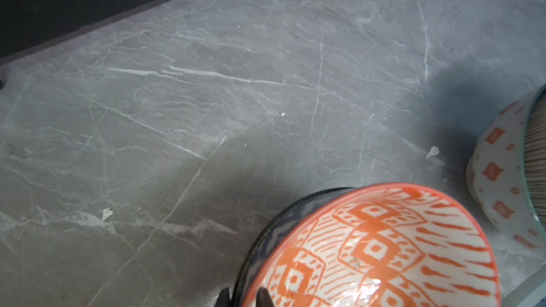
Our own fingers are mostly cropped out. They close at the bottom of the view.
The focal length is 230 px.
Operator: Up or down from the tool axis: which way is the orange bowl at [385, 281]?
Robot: Down.
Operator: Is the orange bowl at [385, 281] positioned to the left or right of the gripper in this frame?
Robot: Right.
